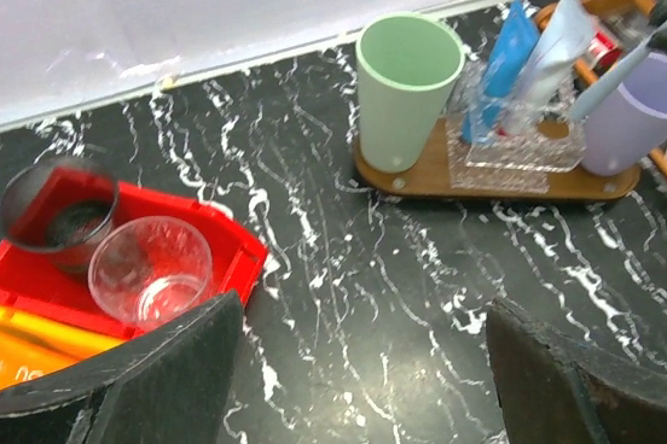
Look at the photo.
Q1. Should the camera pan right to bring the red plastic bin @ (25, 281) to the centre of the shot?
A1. no

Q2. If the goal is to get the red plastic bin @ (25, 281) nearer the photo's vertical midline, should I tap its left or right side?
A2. left

